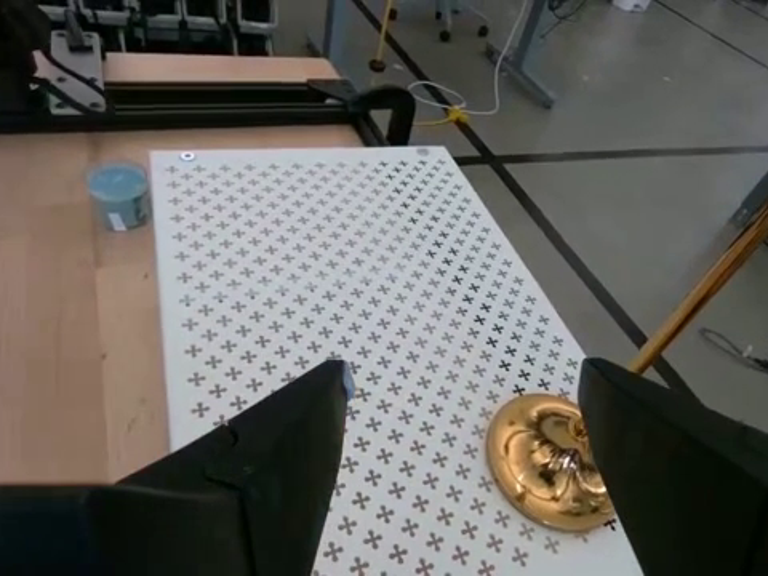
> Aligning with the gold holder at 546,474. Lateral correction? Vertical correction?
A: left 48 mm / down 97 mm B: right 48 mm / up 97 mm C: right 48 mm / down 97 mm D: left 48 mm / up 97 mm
C
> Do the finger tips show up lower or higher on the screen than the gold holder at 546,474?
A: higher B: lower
A
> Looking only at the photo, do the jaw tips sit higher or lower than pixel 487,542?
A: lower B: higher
B
